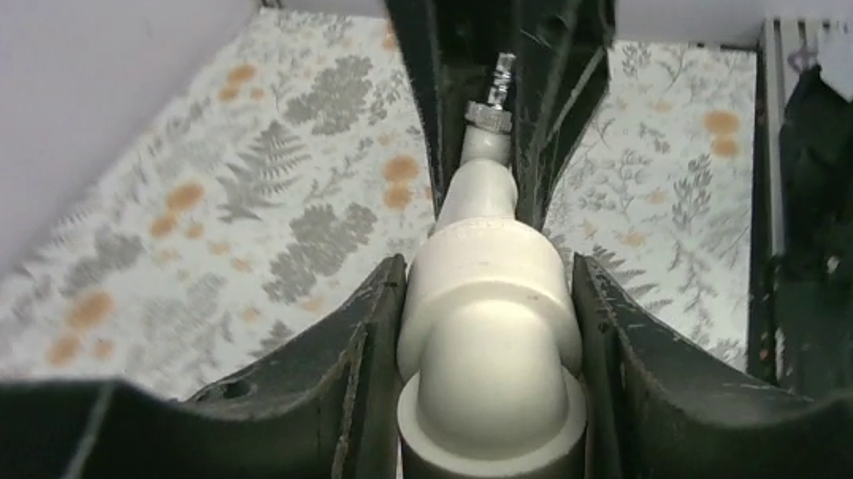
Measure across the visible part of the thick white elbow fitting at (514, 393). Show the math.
True size ≈ 3.1 cm
Edges: (401, 393), (582, 393)
Size in the image = 582 − 401 = 181 px
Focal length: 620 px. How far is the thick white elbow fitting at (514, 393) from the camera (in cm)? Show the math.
Depth = focal length × true size / size in the image = 620 × 3.1 / 181 = 10.6 cm
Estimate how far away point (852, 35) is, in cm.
45.7
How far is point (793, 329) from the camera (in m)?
0.513
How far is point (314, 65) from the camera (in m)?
0.817
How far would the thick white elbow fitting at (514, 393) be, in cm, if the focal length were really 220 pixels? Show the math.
Depth = focal length × true size / size in the image = 220 × 3.1 / 181 = 3.8 cm
